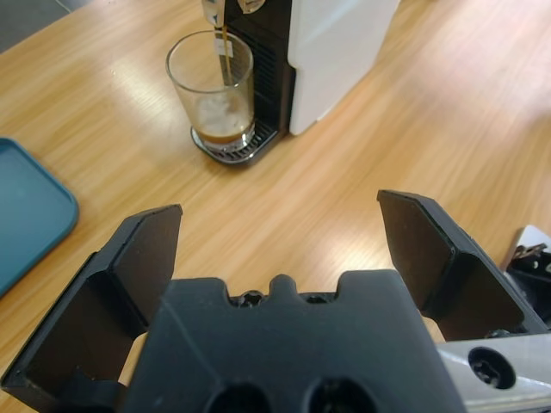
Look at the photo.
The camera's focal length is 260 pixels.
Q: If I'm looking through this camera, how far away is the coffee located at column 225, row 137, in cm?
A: 25.3 centimetres
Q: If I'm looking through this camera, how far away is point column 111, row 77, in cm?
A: 33.2 centimetres
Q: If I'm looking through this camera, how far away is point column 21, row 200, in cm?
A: 26.6 centimetres
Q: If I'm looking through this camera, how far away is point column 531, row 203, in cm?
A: 30.3 centimetres
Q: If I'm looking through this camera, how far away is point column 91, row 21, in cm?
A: 36.7 centimetres
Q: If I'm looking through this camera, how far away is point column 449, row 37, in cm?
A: 40.1 centimetres
